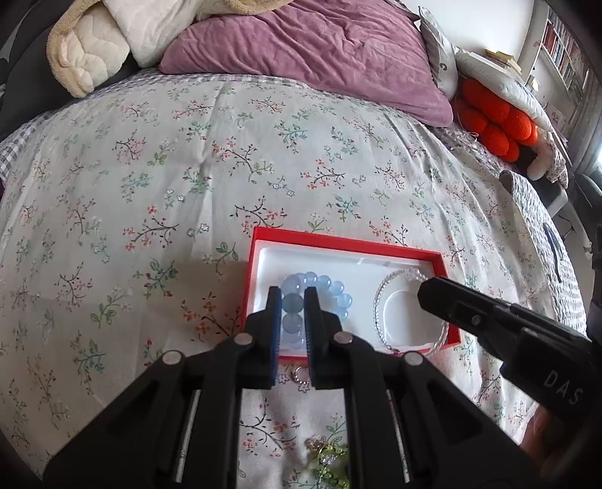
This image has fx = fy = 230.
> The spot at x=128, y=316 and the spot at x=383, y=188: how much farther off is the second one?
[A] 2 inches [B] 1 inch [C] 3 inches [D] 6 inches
D
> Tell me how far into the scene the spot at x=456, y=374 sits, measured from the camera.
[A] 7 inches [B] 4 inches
A
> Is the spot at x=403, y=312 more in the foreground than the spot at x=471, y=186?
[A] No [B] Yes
B
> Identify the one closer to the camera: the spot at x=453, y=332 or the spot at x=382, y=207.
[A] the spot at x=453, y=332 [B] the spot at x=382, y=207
A
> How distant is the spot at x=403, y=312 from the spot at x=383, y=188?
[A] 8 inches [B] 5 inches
A
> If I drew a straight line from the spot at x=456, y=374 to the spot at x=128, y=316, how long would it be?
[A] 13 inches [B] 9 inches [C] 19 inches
A
